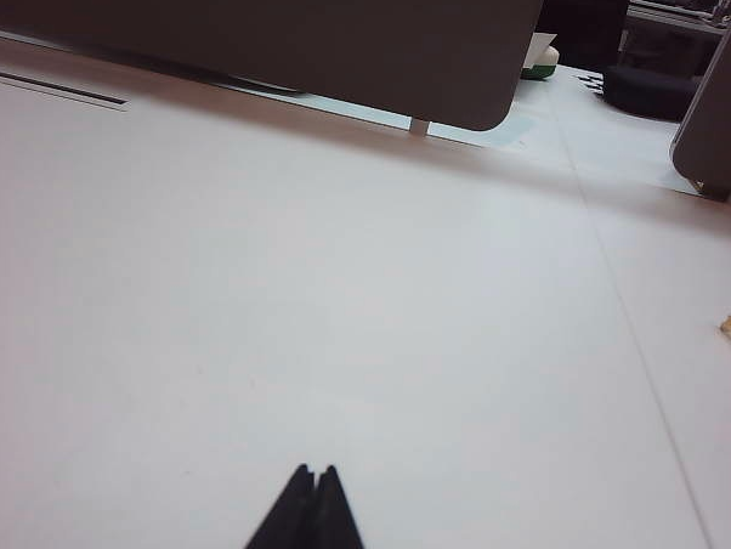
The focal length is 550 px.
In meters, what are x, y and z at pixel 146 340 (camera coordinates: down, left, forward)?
(0.038, 0.126, 0.320)

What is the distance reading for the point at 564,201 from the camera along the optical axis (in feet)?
2.050

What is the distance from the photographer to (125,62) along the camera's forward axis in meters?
0.747

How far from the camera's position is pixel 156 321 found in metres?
0.335

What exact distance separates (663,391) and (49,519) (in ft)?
1.172

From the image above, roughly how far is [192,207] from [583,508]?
14.03 inches

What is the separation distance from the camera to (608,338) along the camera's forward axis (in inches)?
16.15

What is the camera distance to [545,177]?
2.217 ft

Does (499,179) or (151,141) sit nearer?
(151,141)

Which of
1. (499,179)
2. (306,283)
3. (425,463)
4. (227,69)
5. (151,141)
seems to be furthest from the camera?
(227,69)

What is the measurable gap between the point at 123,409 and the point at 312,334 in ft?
0.386

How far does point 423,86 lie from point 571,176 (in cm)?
21.8

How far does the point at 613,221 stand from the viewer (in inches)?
23.60

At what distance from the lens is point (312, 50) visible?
2.228 ft

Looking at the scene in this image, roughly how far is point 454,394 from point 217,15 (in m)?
0.567

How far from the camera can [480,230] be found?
1.723 ft

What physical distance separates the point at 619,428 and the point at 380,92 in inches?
19.80

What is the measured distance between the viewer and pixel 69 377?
0.287m

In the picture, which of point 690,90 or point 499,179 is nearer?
point 499,179

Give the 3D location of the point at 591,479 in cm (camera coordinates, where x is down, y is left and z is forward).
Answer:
(10.9, -12.1, 29.4)

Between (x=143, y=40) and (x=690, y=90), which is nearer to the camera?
(x=143, y=40)

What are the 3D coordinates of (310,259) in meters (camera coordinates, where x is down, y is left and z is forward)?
(-0.012, 0.043, 0.426)

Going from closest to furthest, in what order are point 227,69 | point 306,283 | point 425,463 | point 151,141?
1. point 425,463
2. point 306,283
3. point 151,141
4. point 227,69
